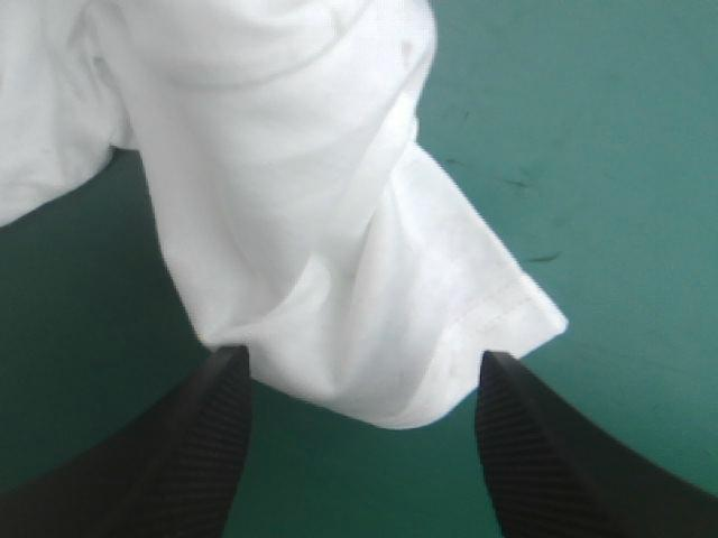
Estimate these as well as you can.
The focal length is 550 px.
Q1. What distance separates point <661, 442> from the camera, in m?
A1. 0.173 m.

Q2. What distance separates point <697, 268> from the camera, in m?
A2. 0.157 m.

Q3. What distance separates point <86, 502> from the camera, in m?
A3. 0.065 m.

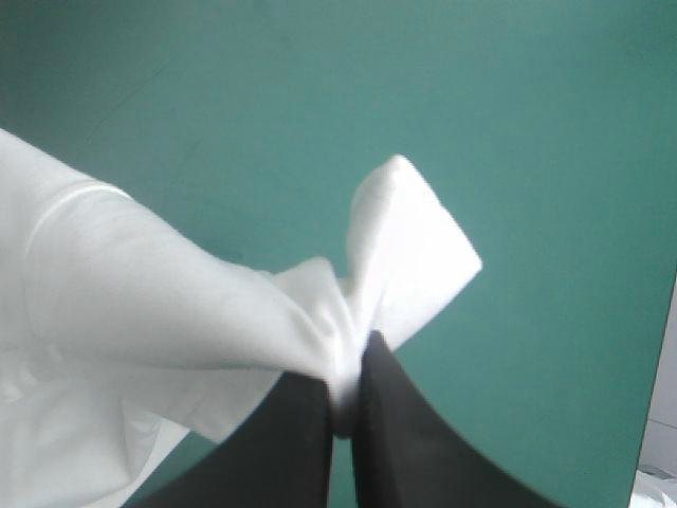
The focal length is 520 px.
Q4. What distance separates point <662, 274> from the camera, in m?
A4. 0.419 m.

Q5. What distance separates point <586, 147> from the camera, in m?
A5. 0.402 m.

Q6. What distance separates point <600, 120> from the camera, in m?
A6. 0.409 m.

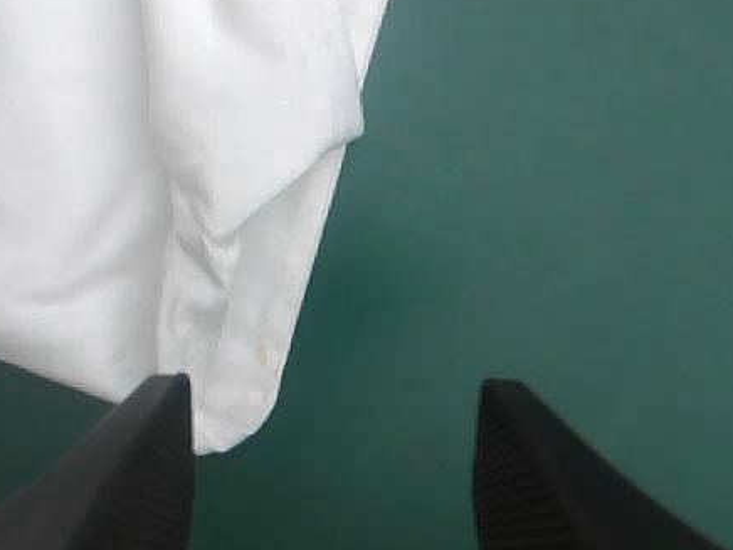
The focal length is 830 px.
Q7. What distance separates point <179, 200> from the camera, in m?
A7. 0.245 m.

Q8. What distance separates point <330, 52> from the camera, in m?
A8. 0.245 m.

Q9. What distance separates point <528, 234> from the camera, in m?
A9. 0.260 m.

